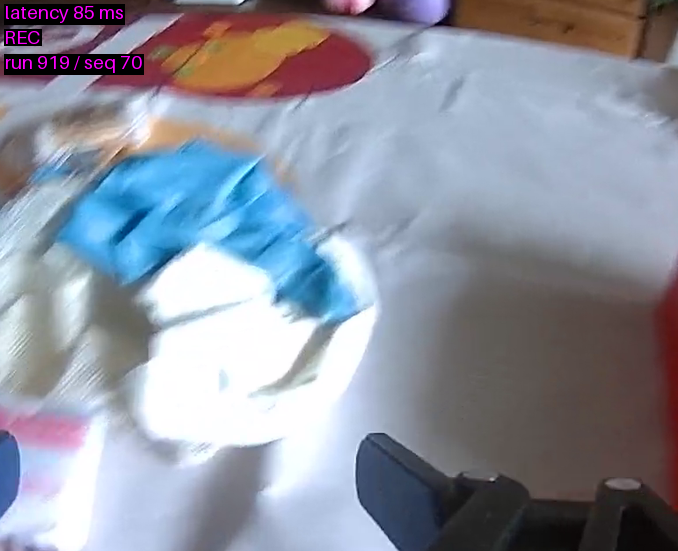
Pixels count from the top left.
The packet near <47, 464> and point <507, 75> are 20.0 in apart.
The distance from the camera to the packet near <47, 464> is 7.9 in.
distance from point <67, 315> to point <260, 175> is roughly 4.6 in
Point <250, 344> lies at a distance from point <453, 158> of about 9.7 in.
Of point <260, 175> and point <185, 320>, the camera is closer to point <185, 320>.
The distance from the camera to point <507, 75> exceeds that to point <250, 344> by 12.7 in.
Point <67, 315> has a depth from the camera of 9.2 in.
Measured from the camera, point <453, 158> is 17.2 in away.
